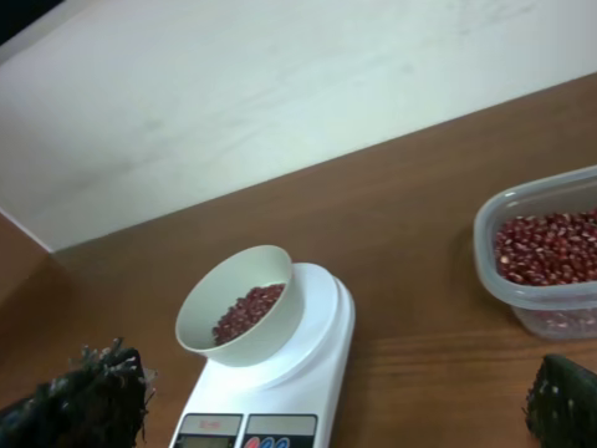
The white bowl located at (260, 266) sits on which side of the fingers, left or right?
Left.
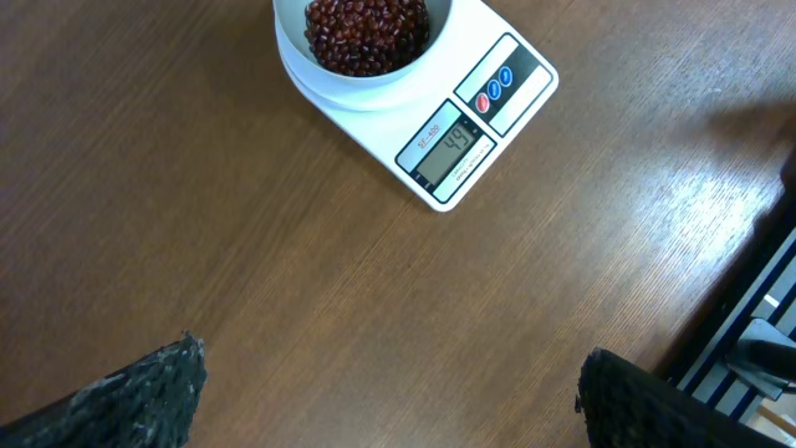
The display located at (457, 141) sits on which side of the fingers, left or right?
Right.
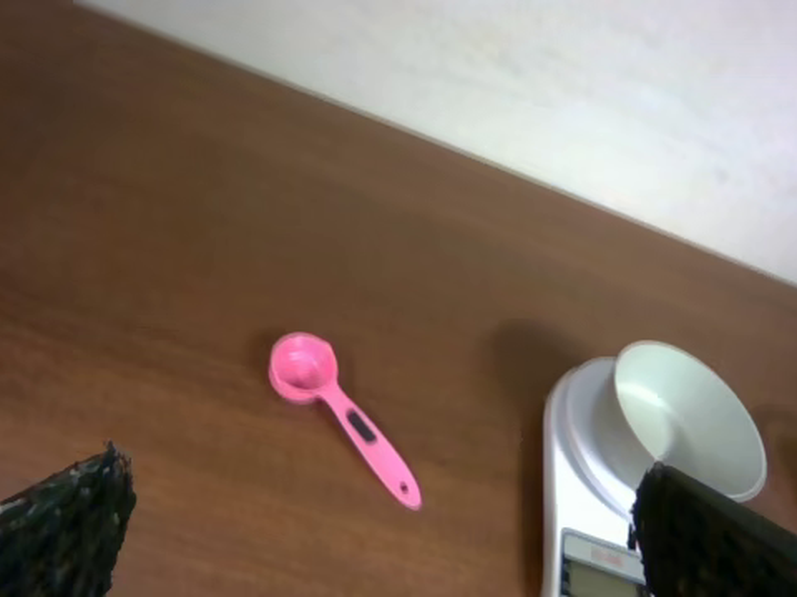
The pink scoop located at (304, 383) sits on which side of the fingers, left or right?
Left.
